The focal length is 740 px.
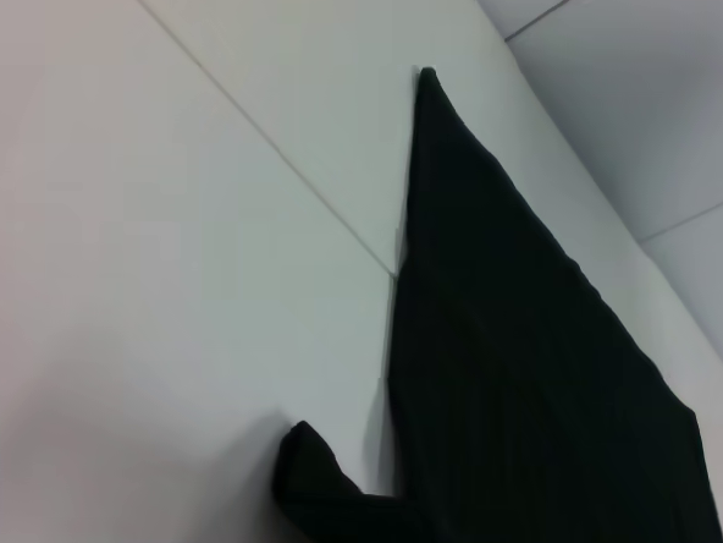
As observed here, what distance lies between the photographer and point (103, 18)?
317 millimetres

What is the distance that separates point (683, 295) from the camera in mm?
1098

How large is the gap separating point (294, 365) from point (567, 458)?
26.5cm

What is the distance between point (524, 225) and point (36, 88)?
0.46 m

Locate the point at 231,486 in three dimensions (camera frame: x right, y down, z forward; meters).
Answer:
(-0.046, 0.075, 0.260)

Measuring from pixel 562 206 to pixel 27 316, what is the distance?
0.66m

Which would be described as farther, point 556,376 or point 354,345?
point 556,376

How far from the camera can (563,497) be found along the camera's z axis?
473 mm

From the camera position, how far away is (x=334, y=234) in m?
0.39

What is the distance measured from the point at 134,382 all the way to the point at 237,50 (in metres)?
0.21

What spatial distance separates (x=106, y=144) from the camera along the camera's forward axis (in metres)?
0.28

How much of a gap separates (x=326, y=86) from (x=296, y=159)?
89 mm

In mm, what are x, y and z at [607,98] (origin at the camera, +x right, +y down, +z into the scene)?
(313, -220, 965)

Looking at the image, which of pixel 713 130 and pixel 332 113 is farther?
pixel 713 130

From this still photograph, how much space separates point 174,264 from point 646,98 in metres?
0.83

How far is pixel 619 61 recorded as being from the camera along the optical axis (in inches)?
36.77

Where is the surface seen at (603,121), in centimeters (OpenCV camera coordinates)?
(31.5, -19.5, 98.3)

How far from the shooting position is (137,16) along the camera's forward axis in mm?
337

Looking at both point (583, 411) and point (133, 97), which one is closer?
point (133, 97)

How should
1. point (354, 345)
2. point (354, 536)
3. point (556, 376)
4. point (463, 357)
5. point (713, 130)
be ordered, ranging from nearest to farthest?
point (354, 536) → point (354, 345) → point (463, 357) → point (556, 376) → point (713, 130)

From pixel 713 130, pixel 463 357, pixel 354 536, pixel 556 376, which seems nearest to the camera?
pixel 354 536

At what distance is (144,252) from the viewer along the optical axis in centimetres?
27.5

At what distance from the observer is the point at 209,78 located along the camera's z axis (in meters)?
0.36
